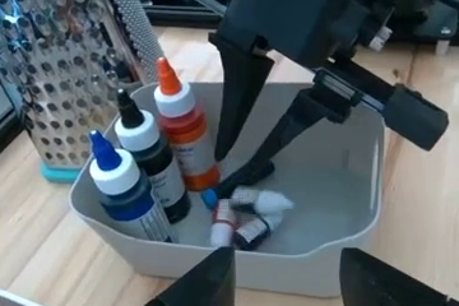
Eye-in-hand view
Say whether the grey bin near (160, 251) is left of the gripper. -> yes
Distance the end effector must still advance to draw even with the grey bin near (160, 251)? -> Approximately 145 mm.
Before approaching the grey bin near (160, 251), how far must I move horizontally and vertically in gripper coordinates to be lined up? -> 71 mm to the left, 70 mm down.
